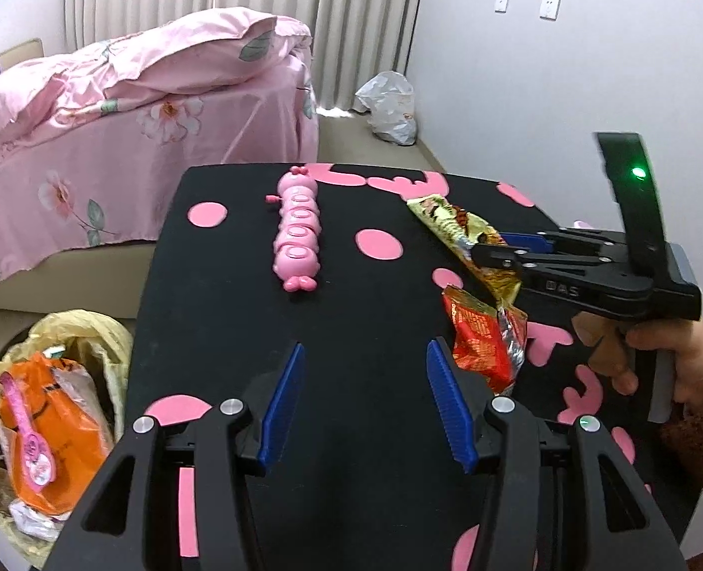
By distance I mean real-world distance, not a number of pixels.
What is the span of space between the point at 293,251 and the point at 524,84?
3.379ft

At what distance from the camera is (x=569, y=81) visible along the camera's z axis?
0.548m

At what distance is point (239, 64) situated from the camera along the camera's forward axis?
307mm

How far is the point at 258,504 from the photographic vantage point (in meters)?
0.115

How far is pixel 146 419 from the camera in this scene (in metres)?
0.065

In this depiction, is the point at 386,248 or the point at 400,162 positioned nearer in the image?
the point at 386,248

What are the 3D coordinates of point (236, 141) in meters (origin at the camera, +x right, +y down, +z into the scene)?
(-0.172, -0.210, 0.394)

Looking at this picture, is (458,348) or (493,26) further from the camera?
(493,26)

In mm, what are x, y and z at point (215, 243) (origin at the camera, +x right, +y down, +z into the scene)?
(-115, -35, 240)

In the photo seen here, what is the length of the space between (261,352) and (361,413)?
0.070 m

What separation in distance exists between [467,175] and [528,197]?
408 millimetres

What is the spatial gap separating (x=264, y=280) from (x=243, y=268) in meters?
0.021

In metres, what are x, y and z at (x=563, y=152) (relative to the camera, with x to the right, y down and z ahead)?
(0.595, -0.371, 0.654)

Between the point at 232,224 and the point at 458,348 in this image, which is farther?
the point at 232,224

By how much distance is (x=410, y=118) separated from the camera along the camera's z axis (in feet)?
5.226

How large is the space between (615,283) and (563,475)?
12.1 cm

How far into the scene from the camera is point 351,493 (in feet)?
0.419

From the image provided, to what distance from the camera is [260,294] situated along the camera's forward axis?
8.29 inches

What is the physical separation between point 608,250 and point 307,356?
0.223m

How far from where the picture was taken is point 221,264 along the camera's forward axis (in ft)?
0.739

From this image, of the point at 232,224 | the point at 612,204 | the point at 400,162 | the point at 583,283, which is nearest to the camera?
the point at 583,283

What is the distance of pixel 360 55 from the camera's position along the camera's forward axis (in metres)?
1.676

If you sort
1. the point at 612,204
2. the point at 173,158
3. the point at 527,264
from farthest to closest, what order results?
the point at 612,204 → the point at 173,158 → the point at 527,264
